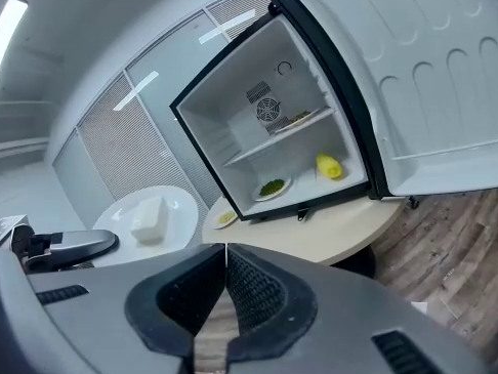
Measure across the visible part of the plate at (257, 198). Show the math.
True size ≈ 14.1 cm
Edges: (253, 197), (290, 179)
Apparent size = sqrt((290 - 253)^2 + (197 - 179)^2) = 41 px
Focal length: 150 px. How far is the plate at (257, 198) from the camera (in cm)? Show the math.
Depth = focal length * true size / apparent size = 150 * 14.1 / 41 = 51.6 cm
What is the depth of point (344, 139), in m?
0.352
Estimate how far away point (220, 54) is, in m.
0.315
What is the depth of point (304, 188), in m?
0.409
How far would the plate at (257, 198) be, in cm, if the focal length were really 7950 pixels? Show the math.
Depth = focal length * true size / apparent size = 7950 * 14.1 / 41 = 2734.0 cm
